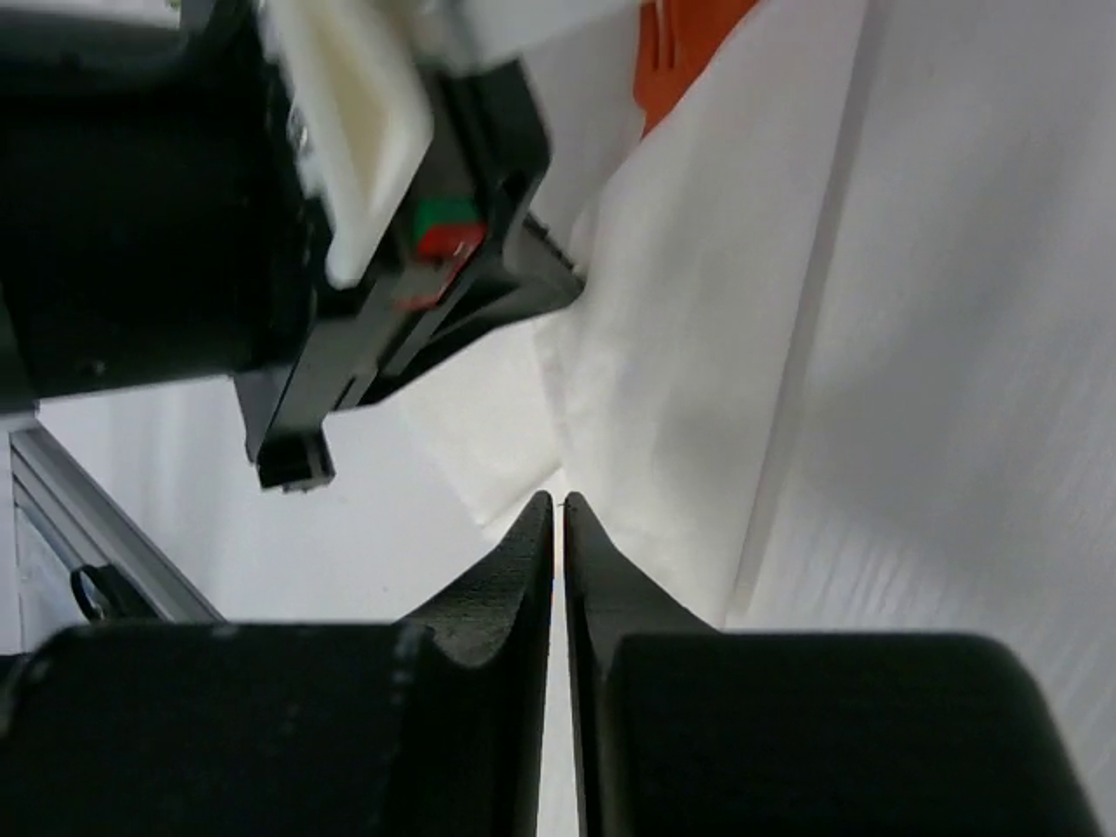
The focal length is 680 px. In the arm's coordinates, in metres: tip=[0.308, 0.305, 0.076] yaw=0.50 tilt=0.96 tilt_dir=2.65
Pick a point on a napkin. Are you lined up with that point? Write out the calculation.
Napkin: pixel (698, 351)
Spot straight below the gripper: (690, 457)
Offset right in the image ≈ 0.003 m
Offset up in the image ≈ 0.030 m
Image right, in the arm's axes = (cos(yaw), sin(yaw)) = (cos(0.50), sin(0.50)) = (0.878, 0.479)
Image up, in the arm's axes = (-sin(yaw), cos(yaw)) = (-0.479, 0.878)
Move = offset right · image right + offset up · image up = 0.003 · (0.878, 0.479) + 0.030 · (-0.479, 0.878) = (-0.012, 0.028) m
Target = tip + move = (0.308, 0.305) + (-0.012, 0.028) = (0.296, 0.333) m
Distance to move = √((-0.012)² + 0.028²) = 0.030 m
Lined up (within 0.02 m)? 0.030 ≥ 0.02, so no
